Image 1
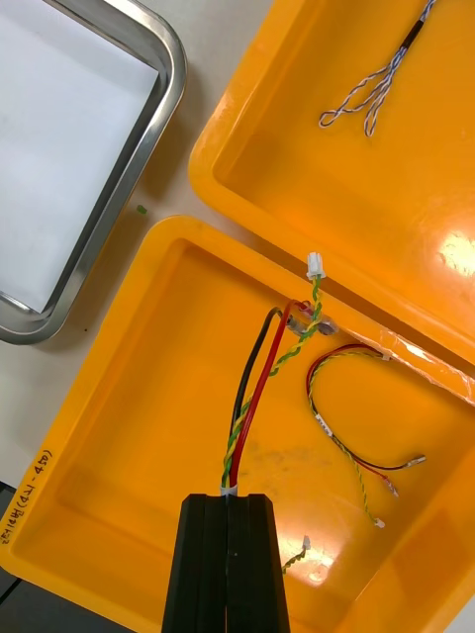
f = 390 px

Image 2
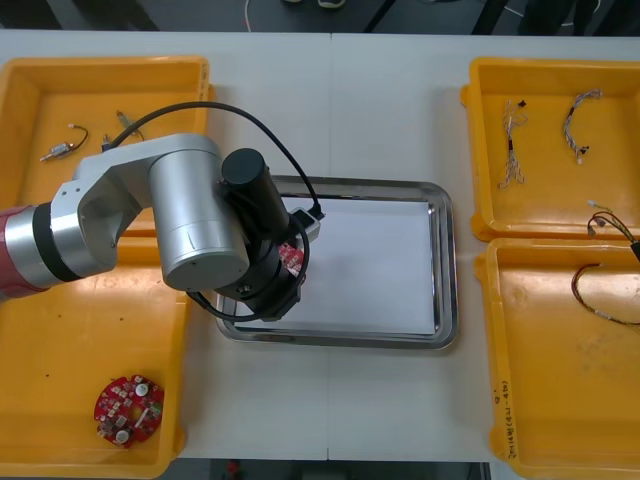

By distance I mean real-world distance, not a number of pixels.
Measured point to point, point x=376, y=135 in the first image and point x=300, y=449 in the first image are 26cm apart.
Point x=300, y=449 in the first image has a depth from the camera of 34cm.
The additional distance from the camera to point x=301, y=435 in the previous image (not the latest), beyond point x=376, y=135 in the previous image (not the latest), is 5cm.
